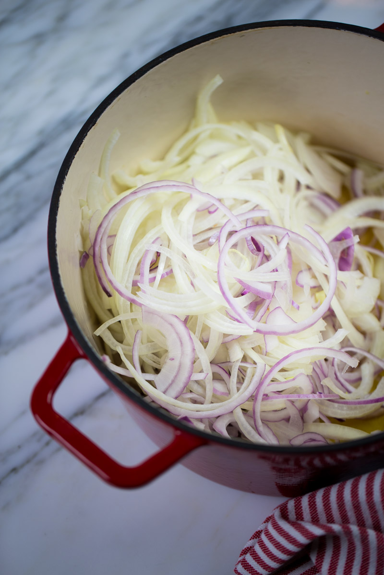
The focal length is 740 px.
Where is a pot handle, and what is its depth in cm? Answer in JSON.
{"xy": [84, 442], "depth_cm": 43.8}
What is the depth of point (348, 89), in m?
0.60
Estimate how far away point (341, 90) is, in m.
0.60
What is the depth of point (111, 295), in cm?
55.6
